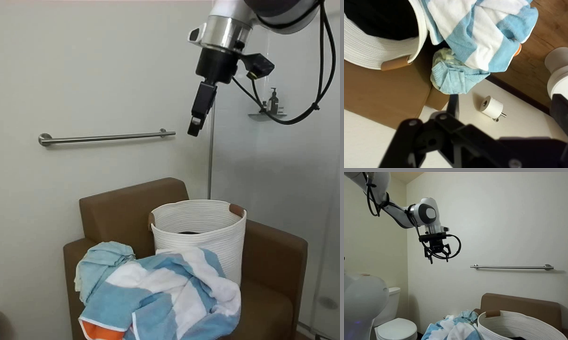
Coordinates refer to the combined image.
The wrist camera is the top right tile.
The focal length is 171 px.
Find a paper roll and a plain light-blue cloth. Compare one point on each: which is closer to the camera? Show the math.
Paper roll: at (491, 107), depth ≈ 107.2 cm
Plain light-blue cloth: at (454, 79), depth ≈ 69.2 cm
Depths: 69.2 < 107.2
Closer: plain light-blue cloth
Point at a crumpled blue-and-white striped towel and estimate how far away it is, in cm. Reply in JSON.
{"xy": [484, 35], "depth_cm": 54.2}
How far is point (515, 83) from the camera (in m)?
1.60
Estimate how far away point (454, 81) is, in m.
0.69
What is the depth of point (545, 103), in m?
1.72
